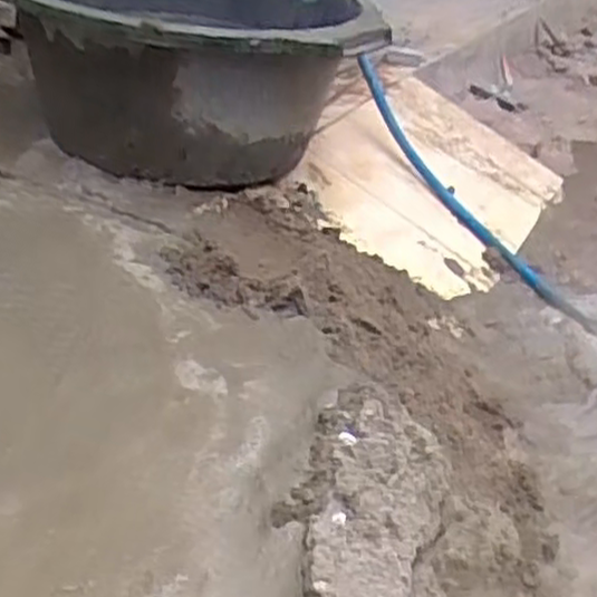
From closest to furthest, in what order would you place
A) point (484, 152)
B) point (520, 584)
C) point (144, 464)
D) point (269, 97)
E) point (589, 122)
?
point (144, 464)
point (520, 584)
point (269, 97)
point (484, 152)
point (589, 122)

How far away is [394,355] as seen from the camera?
104.1 cm

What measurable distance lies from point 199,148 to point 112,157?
0.125m

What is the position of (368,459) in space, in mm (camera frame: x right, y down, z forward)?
(62, 142, 752)

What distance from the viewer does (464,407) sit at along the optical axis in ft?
3.391

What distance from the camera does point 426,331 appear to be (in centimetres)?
120.2

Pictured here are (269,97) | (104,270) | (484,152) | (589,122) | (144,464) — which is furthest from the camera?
(589,122)

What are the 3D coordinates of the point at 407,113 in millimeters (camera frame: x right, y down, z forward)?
(223, -378, 1796)

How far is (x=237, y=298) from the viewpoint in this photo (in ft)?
3.332

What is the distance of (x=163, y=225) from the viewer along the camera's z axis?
1.158 meters

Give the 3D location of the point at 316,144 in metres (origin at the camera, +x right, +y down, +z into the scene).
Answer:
(0.031, -0.273, 1.548)

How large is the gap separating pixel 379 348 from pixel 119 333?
30.9cm

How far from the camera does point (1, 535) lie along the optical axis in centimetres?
66.1

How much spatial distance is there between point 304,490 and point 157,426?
0.553 feet

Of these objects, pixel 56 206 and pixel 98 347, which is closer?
pixel 98 347

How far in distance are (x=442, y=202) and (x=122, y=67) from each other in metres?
0.696

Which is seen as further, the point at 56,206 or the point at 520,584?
the point at 56,206

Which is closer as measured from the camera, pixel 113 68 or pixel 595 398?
pixel 113 68

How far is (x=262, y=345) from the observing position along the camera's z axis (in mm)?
937

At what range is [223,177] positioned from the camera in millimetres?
1265

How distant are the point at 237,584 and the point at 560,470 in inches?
21.23

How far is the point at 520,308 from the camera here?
1.391 metres

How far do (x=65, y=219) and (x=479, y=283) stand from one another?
66.8 cm
